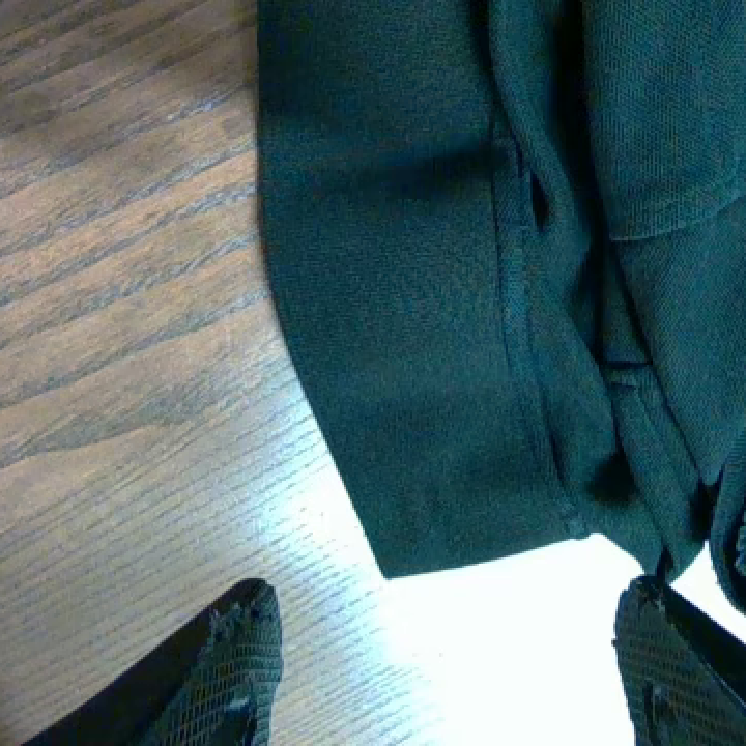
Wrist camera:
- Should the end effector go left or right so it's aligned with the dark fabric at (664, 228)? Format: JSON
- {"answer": "right"}
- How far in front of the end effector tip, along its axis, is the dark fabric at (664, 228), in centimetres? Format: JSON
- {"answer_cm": 8.8}
